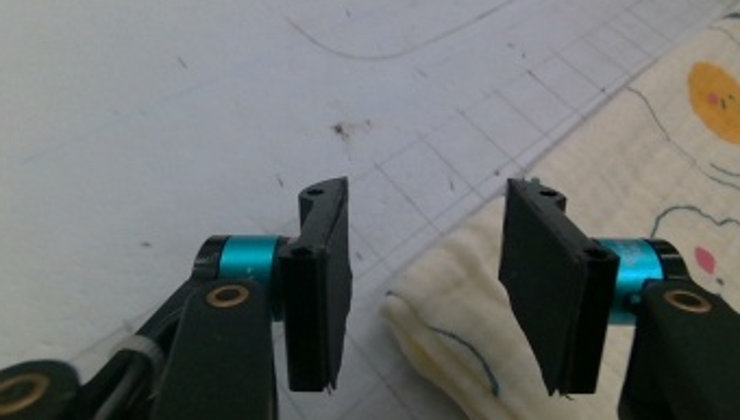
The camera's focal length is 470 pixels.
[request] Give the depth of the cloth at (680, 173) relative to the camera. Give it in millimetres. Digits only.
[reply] 158
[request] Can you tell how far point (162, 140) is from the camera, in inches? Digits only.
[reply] 5.5
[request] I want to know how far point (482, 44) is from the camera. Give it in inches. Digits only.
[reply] 7.2
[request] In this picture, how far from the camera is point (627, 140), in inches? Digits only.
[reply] 6.2
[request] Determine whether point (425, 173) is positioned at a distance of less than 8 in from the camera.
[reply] Yes
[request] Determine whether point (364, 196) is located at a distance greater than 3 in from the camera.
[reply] Yes
